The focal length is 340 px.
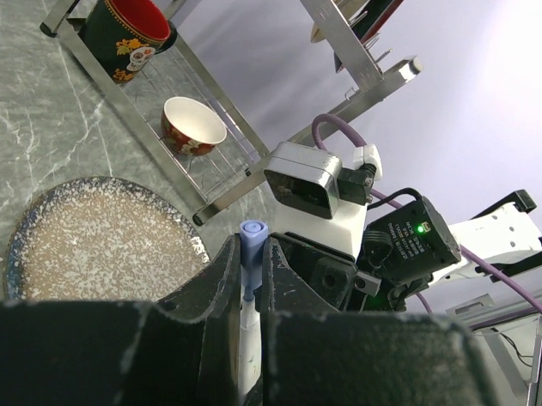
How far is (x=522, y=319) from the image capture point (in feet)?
2.284

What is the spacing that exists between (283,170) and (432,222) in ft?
0.403

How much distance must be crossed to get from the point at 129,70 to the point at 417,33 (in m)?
0.574

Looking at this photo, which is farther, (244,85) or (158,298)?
(244,85)

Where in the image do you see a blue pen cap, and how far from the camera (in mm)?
[253, 240], 132 mm

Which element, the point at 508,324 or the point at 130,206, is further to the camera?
the point at 508,324

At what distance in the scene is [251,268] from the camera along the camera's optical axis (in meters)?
0.104

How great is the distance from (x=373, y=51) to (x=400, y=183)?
300mm

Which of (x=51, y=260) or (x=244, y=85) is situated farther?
(x=244, y=85)

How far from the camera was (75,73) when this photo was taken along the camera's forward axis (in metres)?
0.530

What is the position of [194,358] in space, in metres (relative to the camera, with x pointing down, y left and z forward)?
(0.024, 0.012, 0.051)

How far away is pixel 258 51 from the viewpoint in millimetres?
826

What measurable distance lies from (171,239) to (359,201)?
0.368 m

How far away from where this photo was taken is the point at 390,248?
0.831 feet

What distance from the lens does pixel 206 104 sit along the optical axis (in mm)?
806

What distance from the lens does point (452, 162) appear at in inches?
28.84

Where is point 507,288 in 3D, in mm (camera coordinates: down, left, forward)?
(196, -538, 759)

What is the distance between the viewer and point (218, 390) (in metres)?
0.067
